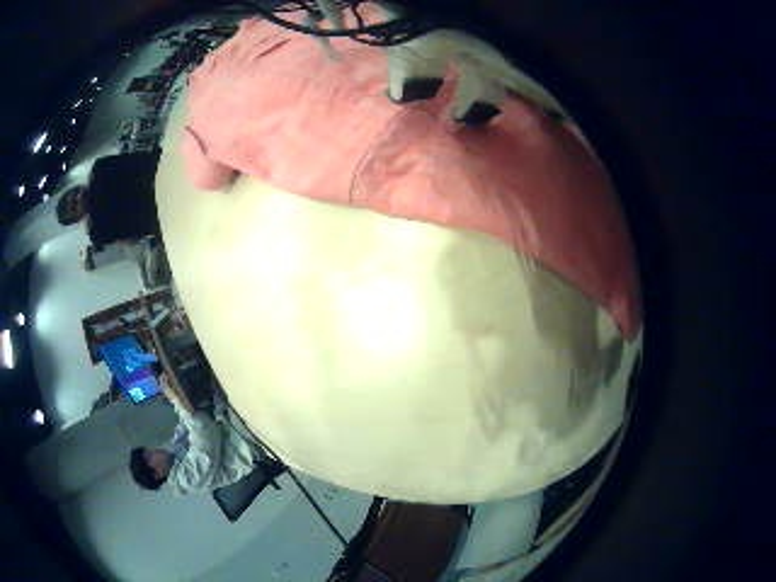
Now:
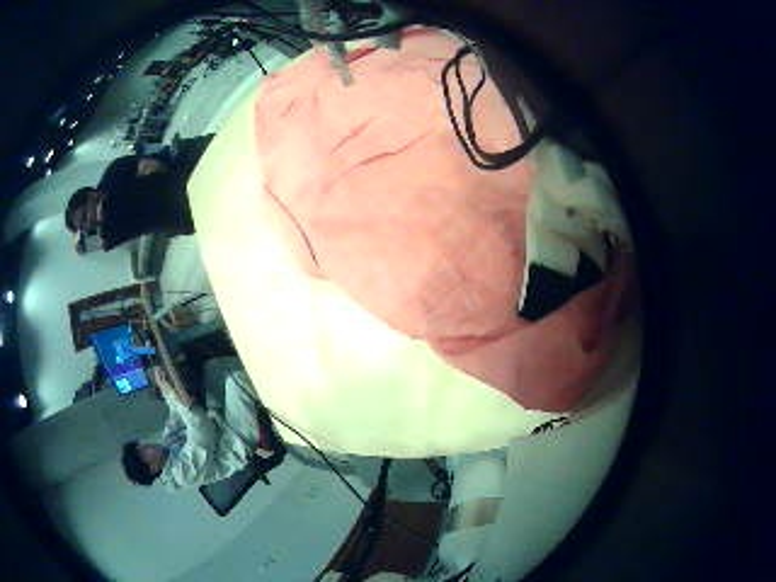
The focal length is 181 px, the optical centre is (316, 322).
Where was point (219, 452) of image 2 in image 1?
[225, 456]
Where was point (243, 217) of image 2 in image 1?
[182, 196]
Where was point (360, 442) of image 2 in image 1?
[340, 474]
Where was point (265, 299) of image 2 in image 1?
[206, 287]
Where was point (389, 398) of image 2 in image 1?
[366, 428]
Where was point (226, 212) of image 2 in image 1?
[173, 197]
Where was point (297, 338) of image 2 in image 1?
[239, 334]
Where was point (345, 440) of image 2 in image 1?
[323, 467]
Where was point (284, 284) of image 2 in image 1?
[215, 263]
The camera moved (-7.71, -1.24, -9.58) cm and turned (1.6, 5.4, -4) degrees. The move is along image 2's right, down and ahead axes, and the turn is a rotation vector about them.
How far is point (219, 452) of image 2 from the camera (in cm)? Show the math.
Match in image 1: (225, 456)
Lens distortion: too large to triangulate
Estimated depth ≈ 85.3 cm
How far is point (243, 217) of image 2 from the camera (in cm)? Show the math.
Match in image 1: (182, 196)
Lens distortion: too large to triangulate
Estimated depth ≈ 27.6 cm
